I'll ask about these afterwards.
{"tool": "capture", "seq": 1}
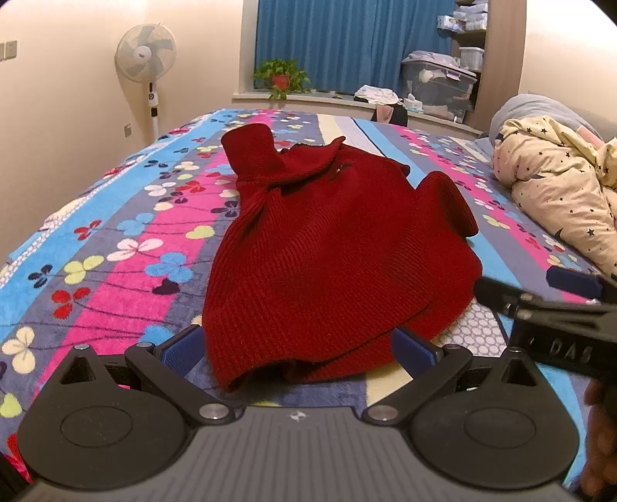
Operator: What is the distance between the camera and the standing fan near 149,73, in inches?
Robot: 56.0 in.
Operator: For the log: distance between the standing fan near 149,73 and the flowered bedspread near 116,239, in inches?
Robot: 68.4 in.
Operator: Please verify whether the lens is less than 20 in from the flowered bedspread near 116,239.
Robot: Yes.
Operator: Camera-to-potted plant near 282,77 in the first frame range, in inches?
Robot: 73.7 in.
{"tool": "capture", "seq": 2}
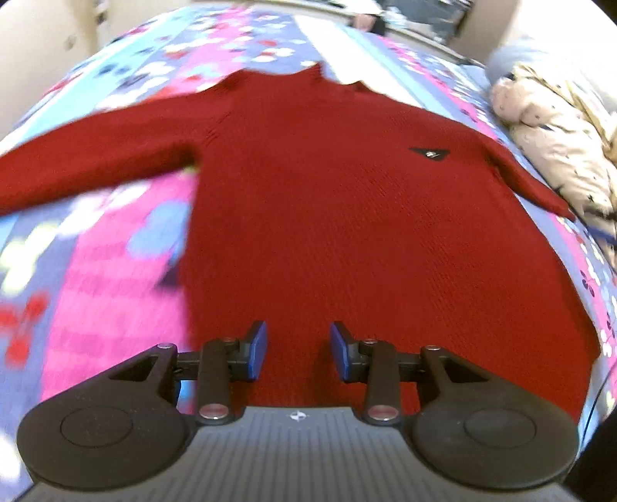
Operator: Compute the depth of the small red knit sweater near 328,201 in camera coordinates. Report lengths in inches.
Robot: 9.7 in.
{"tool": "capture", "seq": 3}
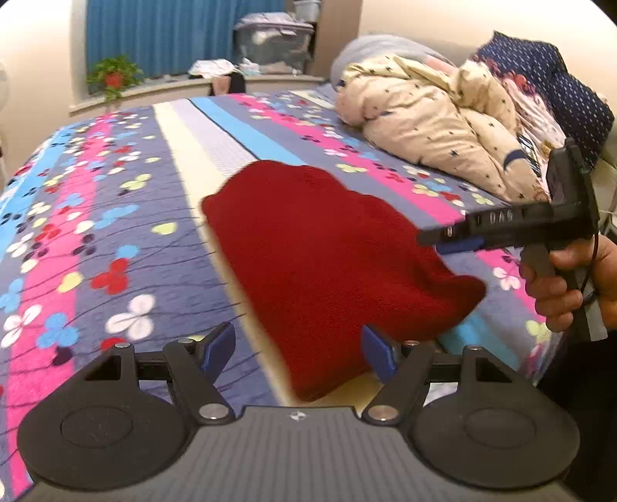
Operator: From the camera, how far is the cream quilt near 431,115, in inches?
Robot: 28.3 in.
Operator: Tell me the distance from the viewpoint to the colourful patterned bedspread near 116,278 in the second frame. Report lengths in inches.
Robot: 6.8 in.
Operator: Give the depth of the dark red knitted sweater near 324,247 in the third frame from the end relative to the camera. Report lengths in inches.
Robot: 13.4 in.
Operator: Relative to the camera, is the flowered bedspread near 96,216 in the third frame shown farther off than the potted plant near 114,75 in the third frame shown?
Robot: No.
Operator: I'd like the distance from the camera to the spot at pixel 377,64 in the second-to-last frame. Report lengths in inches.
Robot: 27.1 in.
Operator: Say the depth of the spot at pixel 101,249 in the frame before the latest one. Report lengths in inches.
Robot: 7.2 in.
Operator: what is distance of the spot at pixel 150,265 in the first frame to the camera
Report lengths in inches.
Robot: 13.7 in.
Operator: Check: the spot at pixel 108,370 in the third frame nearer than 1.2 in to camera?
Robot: No.
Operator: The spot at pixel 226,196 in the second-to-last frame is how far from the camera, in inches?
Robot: 8.8 in.
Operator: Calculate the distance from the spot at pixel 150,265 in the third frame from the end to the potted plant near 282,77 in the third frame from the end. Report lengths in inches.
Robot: 81.0 in.
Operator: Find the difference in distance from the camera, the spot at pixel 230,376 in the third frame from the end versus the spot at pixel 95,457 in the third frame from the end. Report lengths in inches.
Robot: 6.8 in.
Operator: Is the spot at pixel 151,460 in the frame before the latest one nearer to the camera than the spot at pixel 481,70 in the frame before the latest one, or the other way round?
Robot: The spot at pixel 151,460 in the frame before the latest one.
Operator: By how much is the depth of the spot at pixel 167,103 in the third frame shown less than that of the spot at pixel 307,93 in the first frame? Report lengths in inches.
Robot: 31.4 in.
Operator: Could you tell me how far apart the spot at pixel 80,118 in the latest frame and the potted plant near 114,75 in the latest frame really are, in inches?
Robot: 15.3 in.
